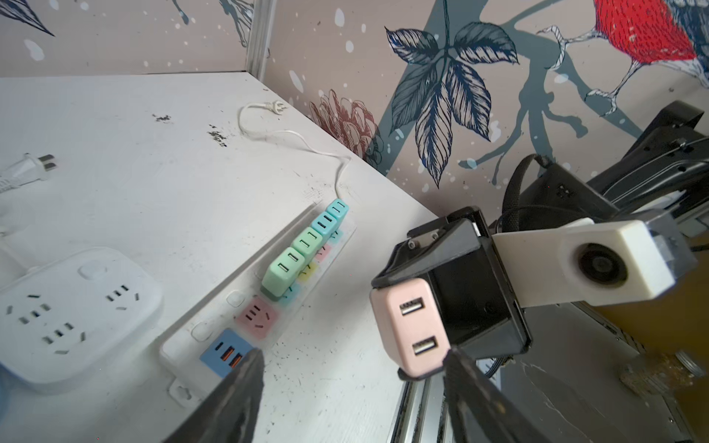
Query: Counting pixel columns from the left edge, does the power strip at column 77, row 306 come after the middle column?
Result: no
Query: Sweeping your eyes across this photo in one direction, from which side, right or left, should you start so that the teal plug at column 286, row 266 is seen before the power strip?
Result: right
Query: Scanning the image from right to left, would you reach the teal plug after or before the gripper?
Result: after
